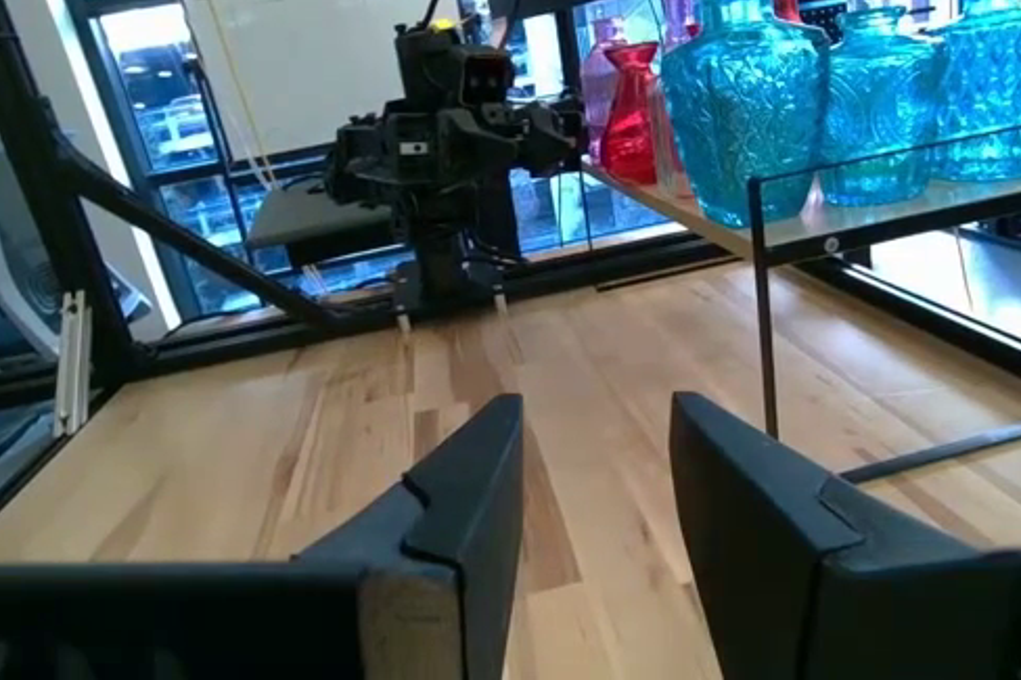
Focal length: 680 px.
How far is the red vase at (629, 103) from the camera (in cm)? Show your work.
True size ≈ 10.1 cm
Edges: (628, 180), (630, 44)
Apparent size = √((630 − 628)² + (180 − 44)²) = 136 px
Distance from the camera = focal length × true size ÷ apparent size = 680 × 10.1 ÷ 136 = 50.5 cm
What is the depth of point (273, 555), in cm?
40.5
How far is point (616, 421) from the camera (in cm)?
48.6
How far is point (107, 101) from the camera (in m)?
3.273
